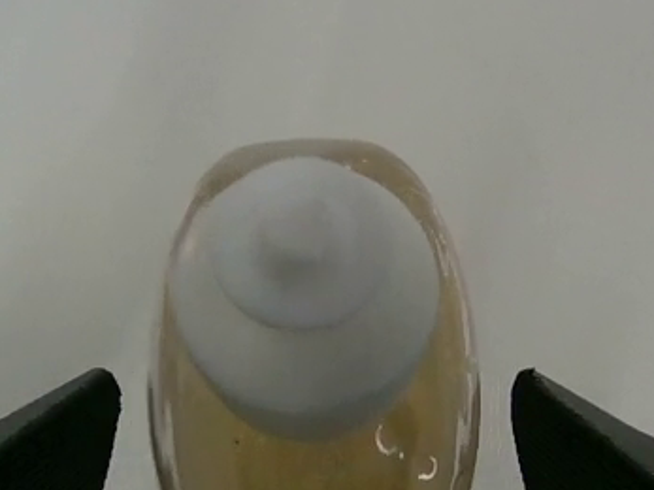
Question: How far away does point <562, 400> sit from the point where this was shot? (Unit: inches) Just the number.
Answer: 5

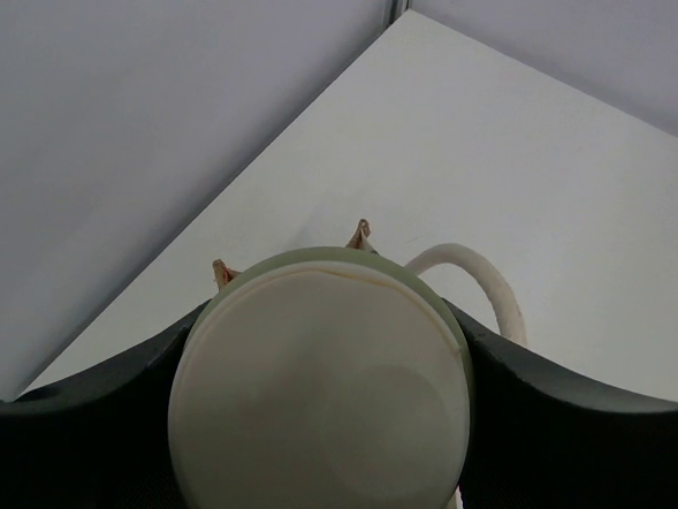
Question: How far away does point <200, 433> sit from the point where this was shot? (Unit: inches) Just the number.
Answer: 3

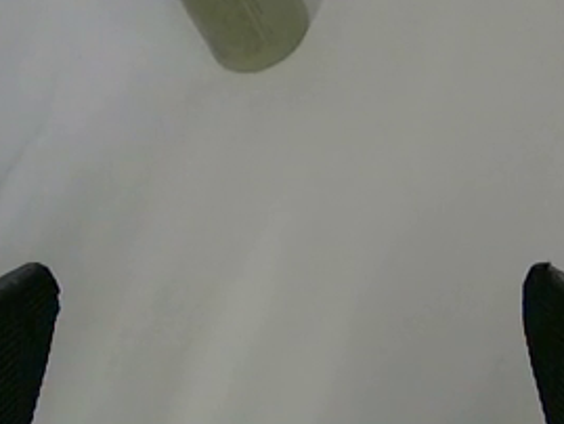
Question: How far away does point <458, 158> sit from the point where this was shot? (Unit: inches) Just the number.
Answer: 18

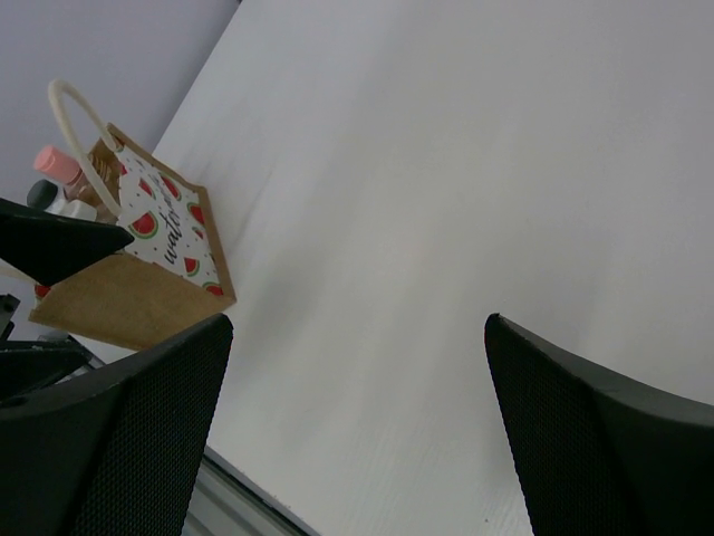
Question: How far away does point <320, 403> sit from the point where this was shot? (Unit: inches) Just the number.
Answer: 17

